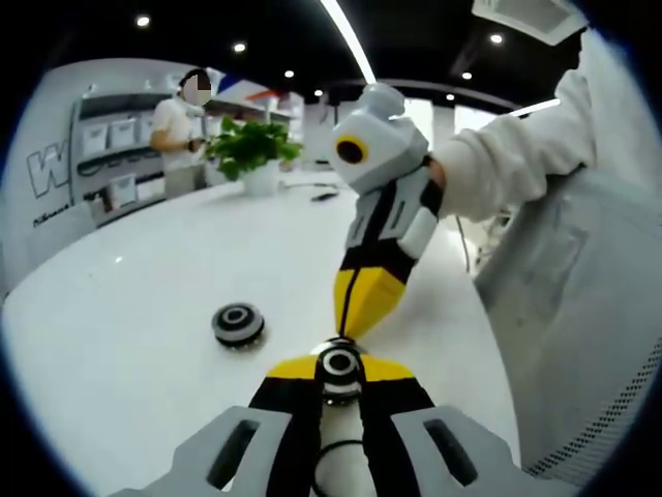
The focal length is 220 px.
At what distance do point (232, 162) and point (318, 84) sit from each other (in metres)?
4.765

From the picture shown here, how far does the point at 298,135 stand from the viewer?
4.184 m

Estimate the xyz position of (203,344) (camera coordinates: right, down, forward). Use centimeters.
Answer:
(-11.0, 7.4, 14.6)

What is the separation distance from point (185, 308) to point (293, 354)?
13.0cm

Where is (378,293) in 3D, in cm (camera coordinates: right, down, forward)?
(2.6, 2.5, 13.5)

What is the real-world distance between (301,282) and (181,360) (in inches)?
5.89

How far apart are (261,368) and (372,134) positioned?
0.186 m

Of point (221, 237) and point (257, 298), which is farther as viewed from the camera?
point (221, 237)

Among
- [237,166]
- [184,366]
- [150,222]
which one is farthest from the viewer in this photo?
[237,166]

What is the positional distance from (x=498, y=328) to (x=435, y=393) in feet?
0.464

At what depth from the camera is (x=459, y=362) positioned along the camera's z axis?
0.134 metres

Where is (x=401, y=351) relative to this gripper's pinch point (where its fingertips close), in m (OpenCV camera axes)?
(0.046, 0.015, 0.036)

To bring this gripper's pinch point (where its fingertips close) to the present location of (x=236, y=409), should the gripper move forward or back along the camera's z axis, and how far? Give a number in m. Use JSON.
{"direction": "back", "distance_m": 0.062}

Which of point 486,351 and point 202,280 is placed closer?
point 486,351

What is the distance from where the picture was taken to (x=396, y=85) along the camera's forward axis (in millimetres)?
3598

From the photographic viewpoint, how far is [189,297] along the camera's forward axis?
198mm

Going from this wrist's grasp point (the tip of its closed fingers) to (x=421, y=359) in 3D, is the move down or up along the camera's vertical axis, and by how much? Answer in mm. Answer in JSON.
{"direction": "down", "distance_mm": 20}

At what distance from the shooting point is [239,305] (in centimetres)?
16.6

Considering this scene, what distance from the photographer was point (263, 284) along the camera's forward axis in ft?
0.762

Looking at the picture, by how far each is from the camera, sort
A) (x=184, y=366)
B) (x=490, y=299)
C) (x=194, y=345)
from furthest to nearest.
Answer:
(x=490, y=299)
(x=194, y=345)
(x=184, y=366)

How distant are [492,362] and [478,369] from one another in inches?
0.68

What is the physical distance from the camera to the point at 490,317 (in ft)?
0.699

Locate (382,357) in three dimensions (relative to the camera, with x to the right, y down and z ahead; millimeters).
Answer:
(33, 76, 147)

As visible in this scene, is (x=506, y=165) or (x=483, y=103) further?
(x=483, y=103)

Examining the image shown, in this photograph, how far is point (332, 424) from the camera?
99 millimetres

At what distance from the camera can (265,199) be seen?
26.58 inches

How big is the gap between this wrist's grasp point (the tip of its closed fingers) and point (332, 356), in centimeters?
1.2
